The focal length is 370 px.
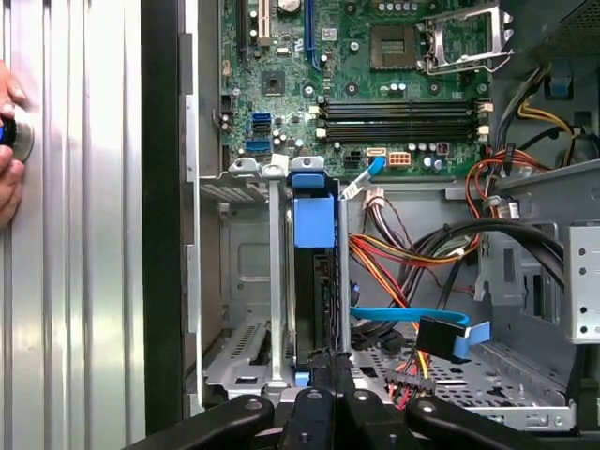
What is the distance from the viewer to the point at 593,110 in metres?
0.340

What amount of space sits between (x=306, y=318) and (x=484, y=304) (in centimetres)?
22.0

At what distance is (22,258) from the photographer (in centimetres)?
35.7

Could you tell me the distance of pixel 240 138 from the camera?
13.23 inches

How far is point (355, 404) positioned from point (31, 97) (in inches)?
16.37

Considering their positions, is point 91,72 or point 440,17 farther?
point 91,72

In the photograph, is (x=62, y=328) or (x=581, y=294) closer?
(x=581, y=294)

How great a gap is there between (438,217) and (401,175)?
0.173 feet

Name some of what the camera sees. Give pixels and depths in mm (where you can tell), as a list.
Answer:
- disk (313,226): 197 mm
- metal drive cage (246,271): 350 mm
- blue data cable (413,319)

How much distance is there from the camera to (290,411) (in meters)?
0.109

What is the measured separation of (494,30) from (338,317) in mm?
280

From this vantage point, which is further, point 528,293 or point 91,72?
point 91,72

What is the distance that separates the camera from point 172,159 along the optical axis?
181 millimetres

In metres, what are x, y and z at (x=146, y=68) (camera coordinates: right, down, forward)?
(-0.076, -0.080, 0.182)

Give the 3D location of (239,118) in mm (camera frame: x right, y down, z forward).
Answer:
(-55, -101, 337)

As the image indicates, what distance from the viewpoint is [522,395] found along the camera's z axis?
0.219m

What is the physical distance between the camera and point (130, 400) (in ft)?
1.164

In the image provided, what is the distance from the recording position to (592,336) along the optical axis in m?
0.188
